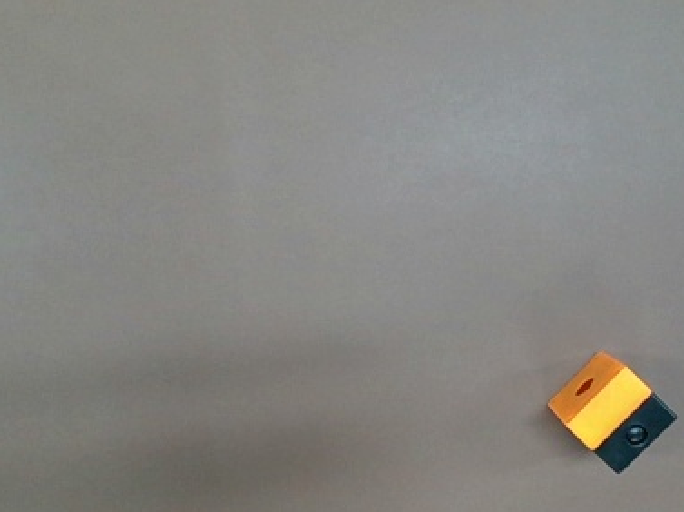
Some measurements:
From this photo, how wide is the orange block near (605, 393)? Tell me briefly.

Around 7.0 cm, I'd say.

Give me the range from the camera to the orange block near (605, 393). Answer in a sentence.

The orange block near (605, 393) sits about 58.9 cm away.

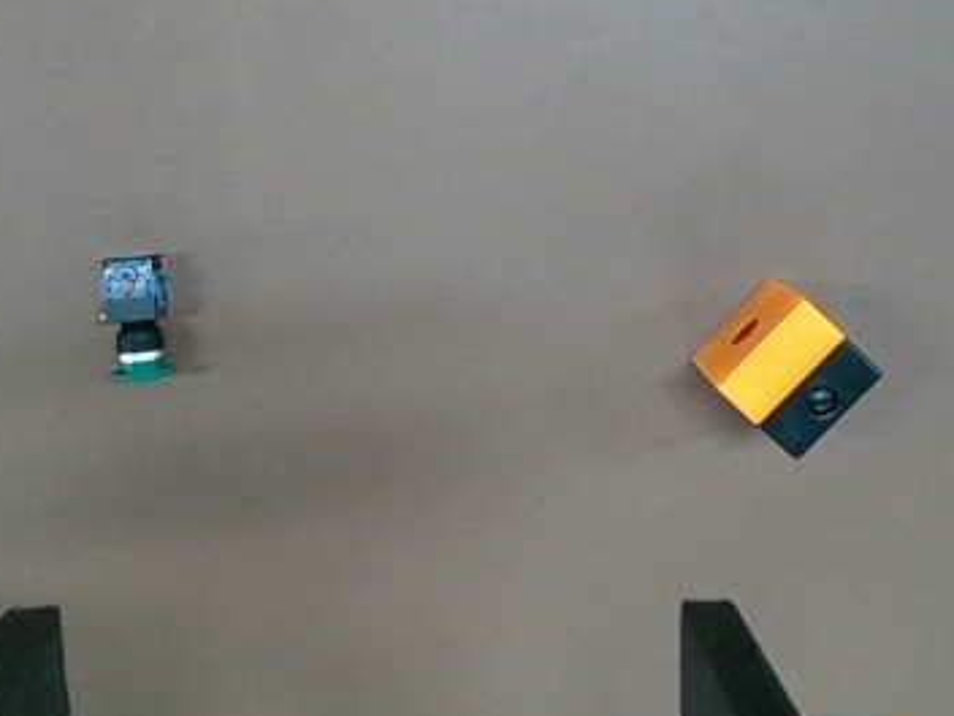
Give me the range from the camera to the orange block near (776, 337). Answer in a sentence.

The orange block near (776, 337) sits about 59.0 cm away.

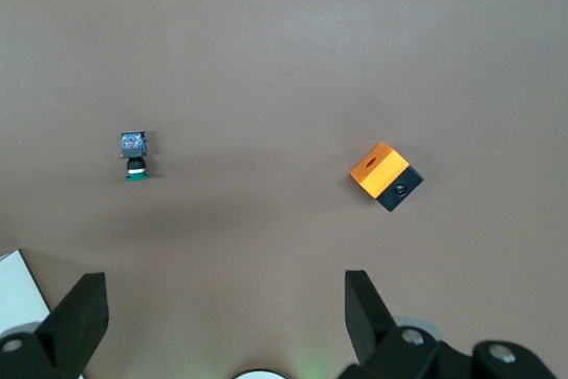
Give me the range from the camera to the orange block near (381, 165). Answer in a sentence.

The orange block near (381, 165) sits about 58.9 cm away.

